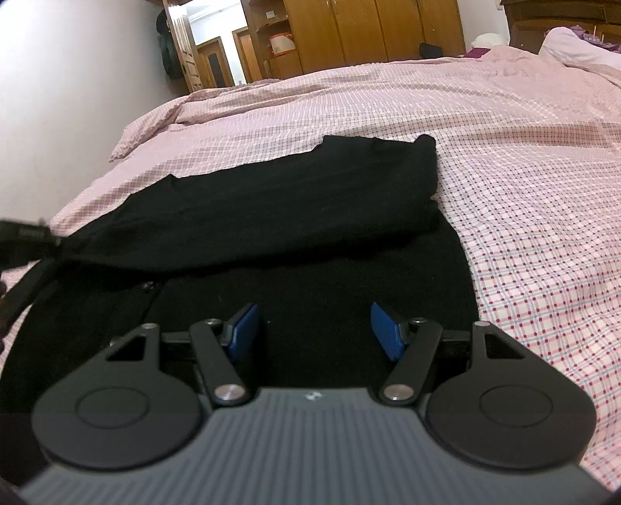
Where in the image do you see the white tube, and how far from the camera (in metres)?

Not in view

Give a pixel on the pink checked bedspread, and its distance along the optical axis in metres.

(523, 194), 0.197 m

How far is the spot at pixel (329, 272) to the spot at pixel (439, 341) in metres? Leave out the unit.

0.101

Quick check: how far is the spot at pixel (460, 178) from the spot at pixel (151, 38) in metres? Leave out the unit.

3.391

